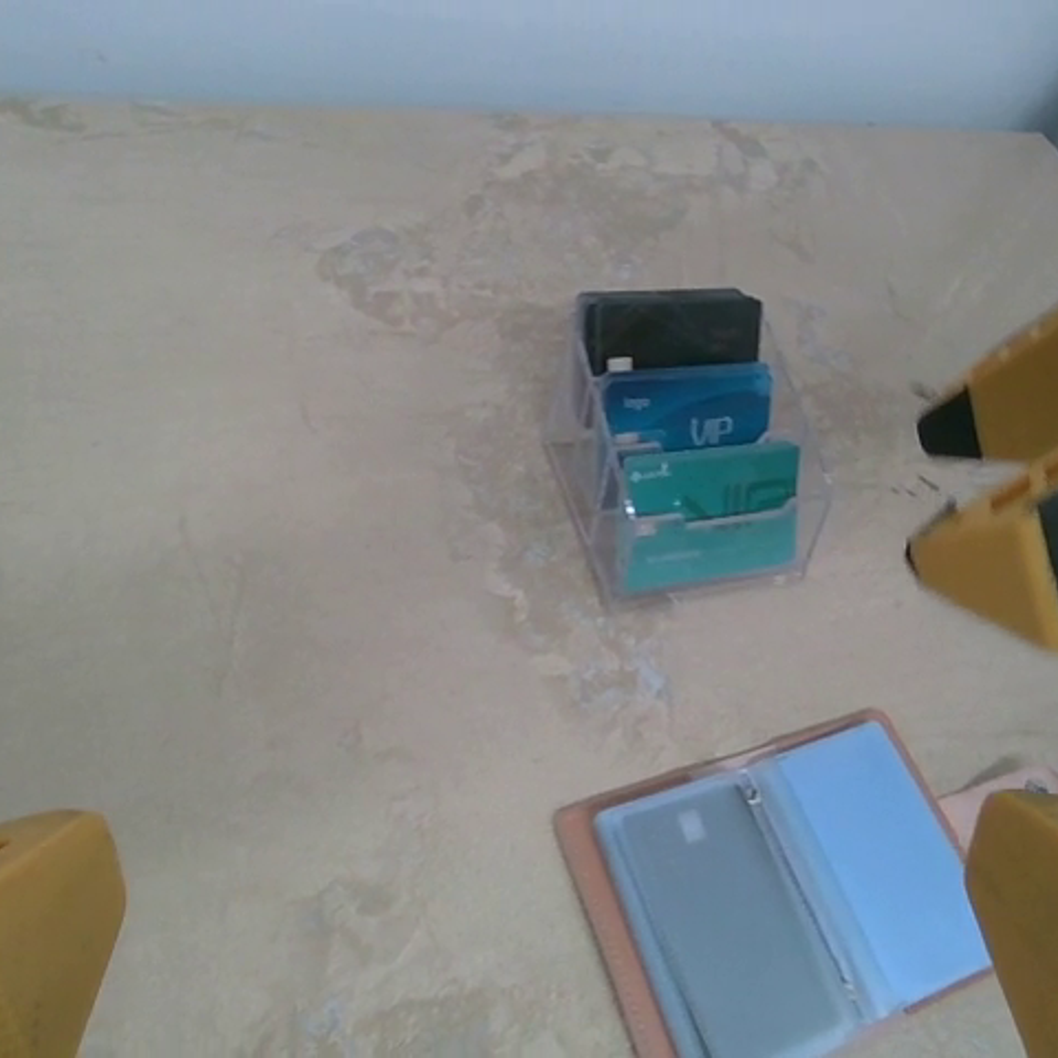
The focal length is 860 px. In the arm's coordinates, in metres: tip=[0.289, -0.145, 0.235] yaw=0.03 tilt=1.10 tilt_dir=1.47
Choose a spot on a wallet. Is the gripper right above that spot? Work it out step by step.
Wallet: pixel (790, 893)
Where the gripper would land: (358, 1035)
Offset right in the image: about 0.151 m
Offset up in the image: about 0.049 m
Image right, in the arm's axes = (cos(yaw), sin(yaw)) = (cos(0.03), sin(0.03)) = (1.000, 0.030)
Image up, in the arm's axes = (-sin(yaw), cos(yaw)) = (-0.030, 1.000)
Move = offset right * image right + offset up * image up = 0.151 * (1.000, 0.030) + 0.049 * (-0.030, 1.000) = (0.150, 0.054) m
Goal = tip + move = (0.289, -0.145) + (0.150, 0.054) = (0.439, -0.091) m
Distance to move = sqrt(0.150^2 + 0.054^2) = 0.159 m
Lined up (within 0.02 m)? 0.159 >= 0.02, so no
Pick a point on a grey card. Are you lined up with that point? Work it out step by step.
Grey card: pixel (724, 904)
Where the gripper would land: (358, 1035)
Offset right in the image: about 0.123 m
Offset up in the image: about 0.043 m
Image right, in the arm's axes = (cos(yaw), sin(yaw)) = (cos(0.03), sin(0.03)) = (1.000, 0.030)
Image up, in the arm's axes = (-sin(yaw), cos(yaw)) = (-0.030, 1.000)
Move = offset right * image right + offset up * image up = 0.123 * (1.000, 0.030) + 0.043 * (-0.030, 1.000) = (0.122, 0.047) m
Goal = tip + move = (0.289, -0.145) + (0.122, 0.047) = (0.411, -0.098) m
Distance to move = sqrt(0.122^2 + 0.047^2) = 0.131 m
Lined up (within 0.02 m)? 0.131 >= 0.02, so no
